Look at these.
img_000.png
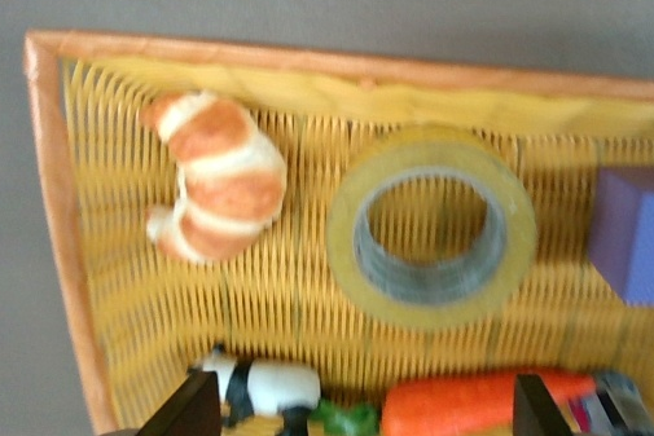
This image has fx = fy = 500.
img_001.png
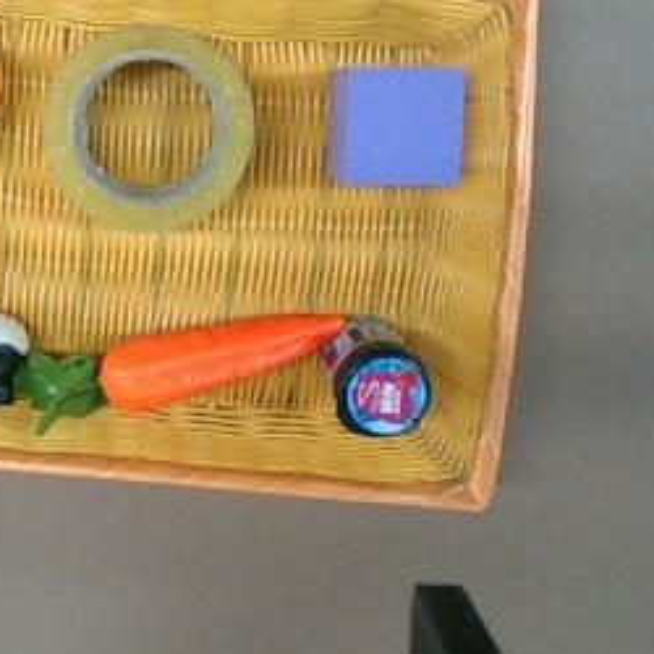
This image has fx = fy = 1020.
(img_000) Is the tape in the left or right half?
right

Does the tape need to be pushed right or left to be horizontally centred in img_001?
right

